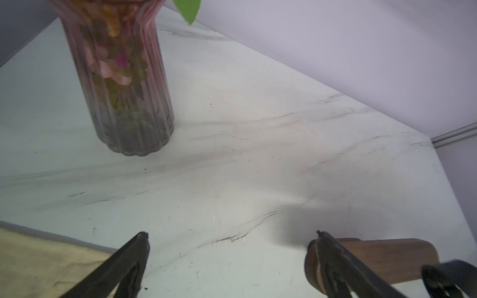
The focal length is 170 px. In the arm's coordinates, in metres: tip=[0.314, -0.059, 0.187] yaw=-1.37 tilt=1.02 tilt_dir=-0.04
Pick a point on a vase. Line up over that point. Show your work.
Vase: at (110, 28)
Going straight down, the gripper lands at: (191, 244)
Offset right in the image ~ -0.092 m
Offset up in the image ~ 0.114 m
Image right, in the arm's axes = (cos(yaw), sin(yaw)) = (cos(-1.37), sin(-1.37)) = (0.199, -0.980)
Image up, in the arm's axes = (-sin(yaw), cos(yaw)) = (0.980, 0.199)
Move = offset right * image right + offset up * image up = -0.092 * (0.199, -0.980) + 0.114 * (0.980, 0.199) = (0.093, 0.113) m
Target = tip + move = (0.314, -0.059) + (0.093, 0.113) = (0.407, 0.054) m
Distance to move = sqrt(0.093**2 + 0.113**2) = 0.146 m
Lined up before moving (within 0.02 m)? 0.146 >= 0.02, so no
